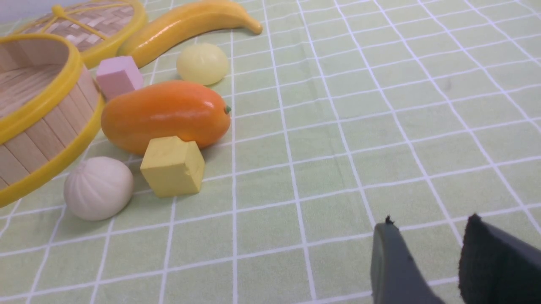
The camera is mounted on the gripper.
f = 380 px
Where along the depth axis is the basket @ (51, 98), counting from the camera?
Roughly 34.7 cm.

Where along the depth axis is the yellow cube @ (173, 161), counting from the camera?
Roughly 30.0 cm.

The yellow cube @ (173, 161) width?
Roughly 5.3 cm.

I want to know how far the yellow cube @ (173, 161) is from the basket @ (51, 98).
Roughly 14.3 cm.

